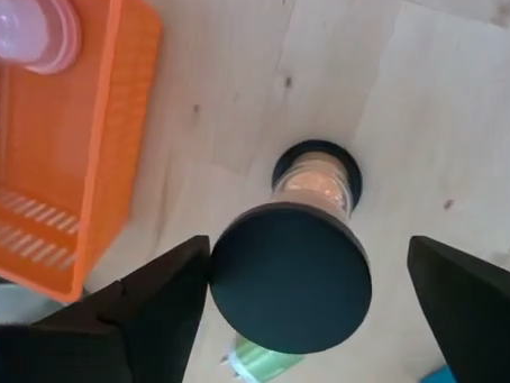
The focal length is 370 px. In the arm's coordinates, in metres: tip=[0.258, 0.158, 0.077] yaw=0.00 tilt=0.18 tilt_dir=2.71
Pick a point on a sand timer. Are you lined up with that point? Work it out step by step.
Sand timer: pixel (292, 285)
Going straight down, the gripper lands at: (308, 248)
Error right in the picture ≈ -0.003 m
Error up in the picture ≈ -0.001 m
Picture right, in the arm's axes = (cos(yaw), sin(yaw)) = (cos(0.00), sin(0.00)) = (1.000, 0.000)
Picture up, in the arm's axes = (-sin(yaw), cos(yaw)) = (0.000, 1.000)
Move = error right × picture right + error up × picture up = -0.003 × (1.000, 0.000) + (-0.001) × (0.000, 1.000) = (-0.003, -0.001) m
Target = tip + move = (0.258, 0.158) + (-0.003, -0.001) = (0.255, 0.157) m
Length of the move = √((-0.003)² + (-0.001)²) = 0.003 m
Lined up (within 0.02 m)? 0.003 < 0.02, so yes
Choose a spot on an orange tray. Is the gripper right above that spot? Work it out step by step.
Orange tray: pixel (133, 114)
Going straight down, the gripper lands at: (308, 248)
Error right in the picture ≈ -0.088 m
Error up in the picture ≈ 0.034 m
Picture right, in the arm's axes = (cos(yaw), sin(yaw)) = (cos(0.00), sin(0.00)) = (1.000, 0.000)
Picture up, in the arm's axes = (-sin(yaw), cos(yaw)) = (0.000, 1.000)
Move = error right × picture right + error up × picture up = -0.088 × (1.000, 0.000) + 0.034 × (0.000, 1.000) = (-0.088, 0.034) m
Target = tip + move = (0.258, 0.158) + (-0.088, 0.034) = (0.170, 0.192) m
Length of the move = √((-0.088)² + 0.034²) = 0.094 m
Lined up (within 0.02 m)? 0.094 ≥ 0.02, so no
